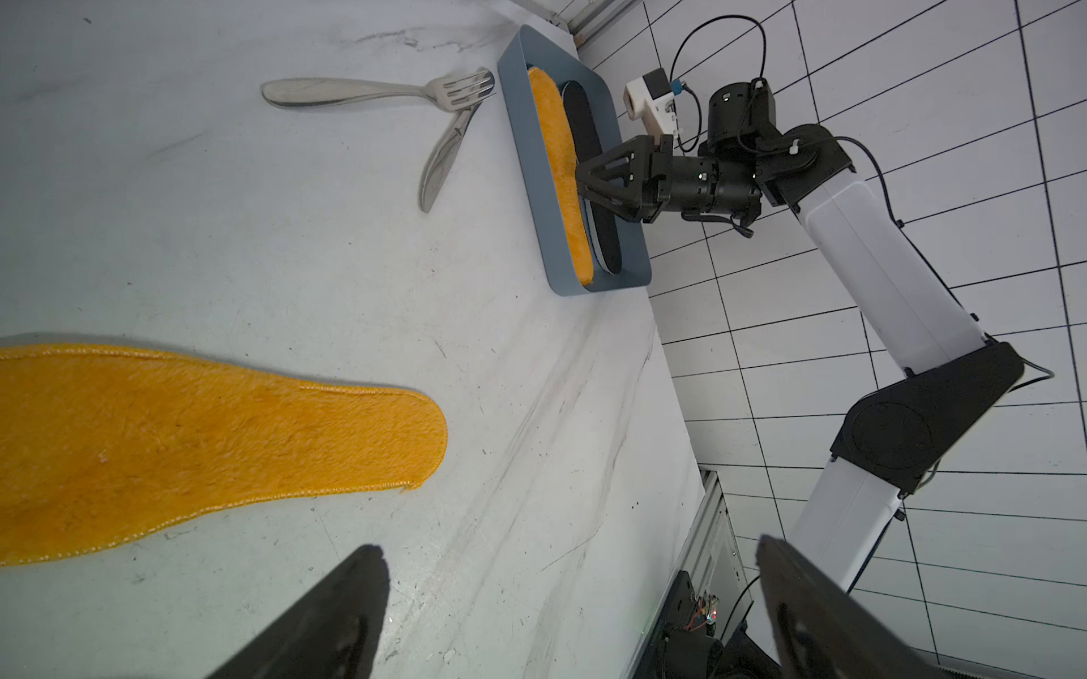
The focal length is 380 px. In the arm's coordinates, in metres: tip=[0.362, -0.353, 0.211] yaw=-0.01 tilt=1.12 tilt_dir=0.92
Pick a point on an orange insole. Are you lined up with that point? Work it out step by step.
Orange insole: at (145, 439)
Going straight down, the gripper lands at: (290, 516)
Error right in the image: about -0.064 m
Error up in the image: about 0.033 m
Image right, in the arm's axes = (cos(yaw), sin(yaw)) = (cos(-0.01), sin(-0.01)) = (1.000, -0.010)
Image up, in the arm's axes = (-sin(yaw), cos(yaw)) = (0.010, 1.000)
Move = error right * image right + error up * image up = -0.064 * (1.000, -0.010) + 0.033 * (0.010, 1.000) = (-0.064, 0.034) m
Target = tip + move = (0.362, -0.353) + (-0.064, 0.034) = (0.298, -0.319) m
Distance to move = sqrt((-0.064)^2 + 0.034^2) = 0.072 m
Lined up (within 0.02 m)? 0.072 >= 0.02, so no
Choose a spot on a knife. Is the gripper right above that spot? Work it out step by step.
Knife: at (443, 154)
Going straight down, the gripper lands at: (290, 516)
Error right in the image: about 0.057 m
Error up in the image: about 0.270 m
Image right, in the arm's axes = (cos(yaw), sin(yaw)) = (cos(-0.01), sin(-0.01)) = (1.000, -0.010)
Image up, in the arm's axes = (-sin(yaw), cos(yaw)) = (0.010, 1.000)
Move = error right * image right + error up * image up = 0.057 * (1.000, -0.010) + 0.270 * (0.010, 1.000) = (0.060, 0.269) m
Target = tip + move = (0.362, -0.353) + (0.060, 0.269) = (0.422, -0.084) m
Distance to move = sqrt(0.060^2 + 0.269^2) = 0.276 m
Lined up (within 0.02 m)? 0.276 >= 0.02, so no
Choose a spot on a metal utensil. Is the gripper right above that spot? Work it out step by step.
Metal utensil: at (458, 93)
Going straight down, the gripper lands at: (290, 516)
Error right in the image: about 0.062 m
Error up in the image: about 0.337 m
Image right, in the arm's axes = (cos(yaw), sin(yaw)) = (cos(-0.01), sin(-0.01)) = (1.000, -0.010)
Image up, in the arm's axes = (-sin(yaw), cos(yaw)) = (0.010, 1.000)
Move = error right * image right + error up * image up = 0.062 * (1.000, -0.010) + 0.337 * (0.010, 1.000) = (0.065, 0.336) m
Target = tip + move = (0.362, -0.353) + (0.065, 0.336) = (0.427, -0.017) m
Distance to move = sqrt(0.065^2 + 0.336^2) = 0.342 m
Lined up (within 0.02 m)? 0.342 >= 0.02, so no
